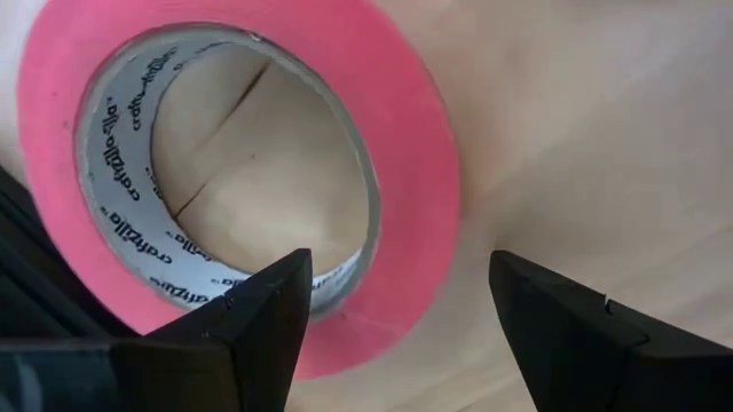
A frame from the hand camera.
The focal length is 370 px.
### Find a pink tape and give the pixel.
(247, 172)

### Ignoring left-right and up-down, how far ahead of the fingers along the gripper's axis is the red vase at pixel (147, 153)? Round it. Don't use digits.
not in view

